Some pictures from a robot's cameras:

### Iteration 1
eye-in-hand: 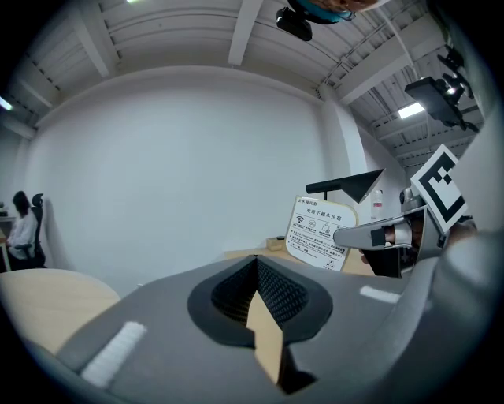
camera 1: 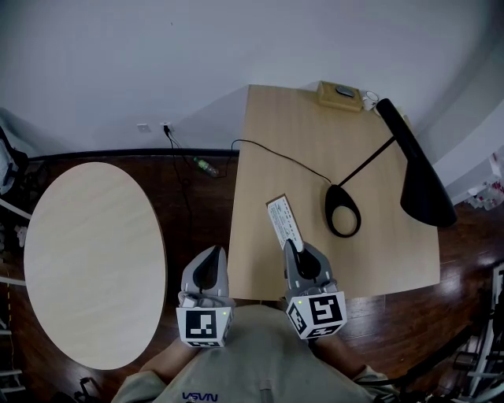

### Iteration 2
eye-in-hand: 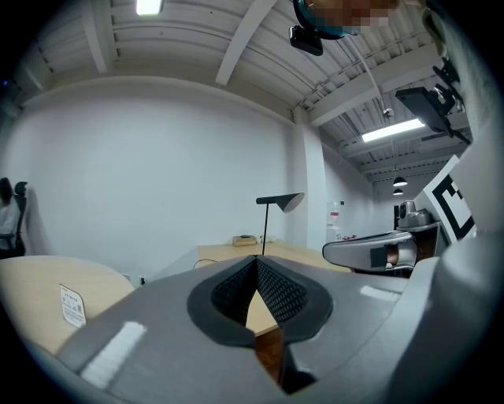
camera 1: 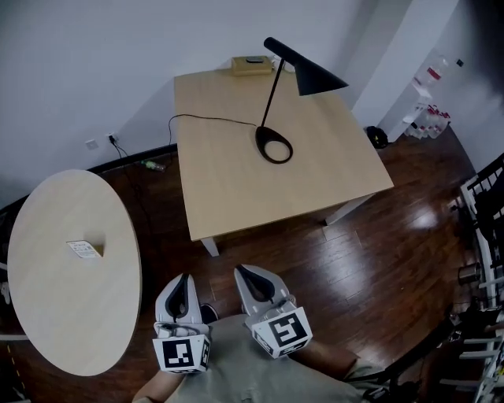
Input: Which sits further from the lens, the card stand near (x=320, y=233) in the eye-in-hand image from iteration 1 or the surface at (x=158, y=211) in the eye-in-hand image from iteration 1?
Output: surface at (x=158, y=211) in the eye-in-hand image from iteration 1
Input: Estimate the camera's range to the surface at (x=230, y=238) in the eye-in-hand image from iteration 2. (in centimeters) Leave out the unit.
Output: 122.8
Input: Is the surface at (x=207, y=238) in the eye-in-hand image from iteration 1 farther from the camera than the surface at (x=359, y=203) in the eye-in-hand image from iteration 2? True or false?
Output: false
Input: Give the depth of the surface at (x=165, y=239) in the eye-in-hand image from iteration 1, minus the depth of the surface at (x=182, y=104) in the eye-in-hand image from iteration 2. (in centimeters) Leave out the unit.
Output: -25.4
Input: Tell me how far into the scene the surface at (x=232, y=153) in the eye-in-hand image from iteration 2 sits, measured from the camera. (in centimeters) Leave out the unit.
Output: 129.0
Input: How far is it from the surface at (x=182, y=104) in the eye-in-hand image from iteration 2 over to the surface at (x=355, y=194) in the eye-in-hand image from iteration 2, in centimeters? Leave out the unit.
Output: 467.2
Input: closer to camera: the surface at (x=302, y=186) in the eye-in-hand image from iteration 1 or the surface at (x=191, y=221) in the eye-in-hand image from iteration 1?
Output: surface at (x=191, y=221) in the eye-in-hand image from iteration 1
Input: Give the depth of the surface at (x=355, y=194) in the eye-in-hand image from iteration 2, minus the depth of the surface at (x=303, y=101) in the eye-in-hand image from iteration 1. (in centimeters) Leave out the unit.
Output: 185.3
